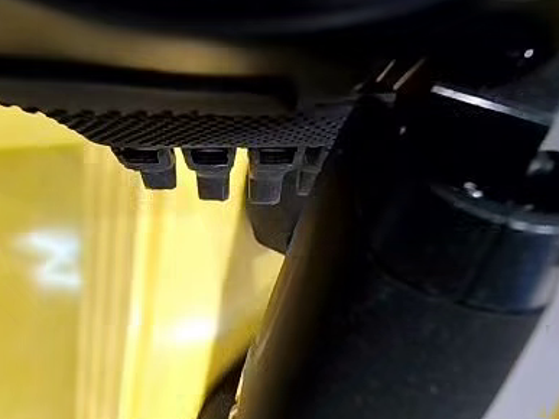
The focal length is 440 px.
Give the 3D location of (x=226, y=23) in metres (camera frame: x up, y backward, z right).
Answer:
(0.021, -0.051, -0.006)

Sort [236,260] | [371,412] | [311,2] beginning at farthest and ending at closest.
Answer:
[236,260]
[371,412]
[311,2]

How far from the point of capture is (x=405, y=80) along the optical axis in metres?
0.06

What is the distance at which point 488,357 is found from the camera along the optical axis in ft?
0.22

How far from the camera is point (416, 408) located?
7.2 cm

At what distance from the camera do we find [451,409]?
7.2cm

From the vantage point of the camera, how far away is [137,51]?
0.179ft

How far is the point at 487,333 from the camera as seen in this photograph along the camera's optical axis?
6.5 cm

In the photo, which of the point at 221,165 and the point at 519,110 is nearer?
the point at 519,110

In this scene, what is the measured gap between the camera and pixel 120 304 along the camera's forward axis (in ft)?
0.91

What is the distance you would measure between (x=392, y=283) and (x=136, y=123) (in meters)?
0.05

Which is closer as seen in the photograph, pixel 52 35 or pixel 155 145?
pixel 52 35

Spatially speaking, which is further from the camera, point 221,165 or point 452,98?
point 221,165

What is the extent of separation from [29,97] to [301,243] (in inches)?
1.94

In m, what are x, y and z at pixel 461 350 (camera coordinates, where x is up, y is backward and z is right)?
(-0.021, -0.067, 0.027)

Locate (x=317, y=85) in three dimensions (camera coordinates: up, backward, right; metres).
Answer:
(0.017, -0.062, 0.005)

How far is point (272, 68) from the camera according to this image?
0.06m

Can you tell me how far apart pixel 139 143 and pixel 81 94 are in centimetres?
2.8

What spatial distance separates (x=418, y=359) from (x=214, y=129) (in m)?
0.05

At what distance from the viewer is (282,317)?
3.08 inches

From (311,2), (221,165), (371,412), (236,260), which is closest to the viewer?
(311,2)

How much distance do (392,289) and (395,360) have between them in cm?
1.3
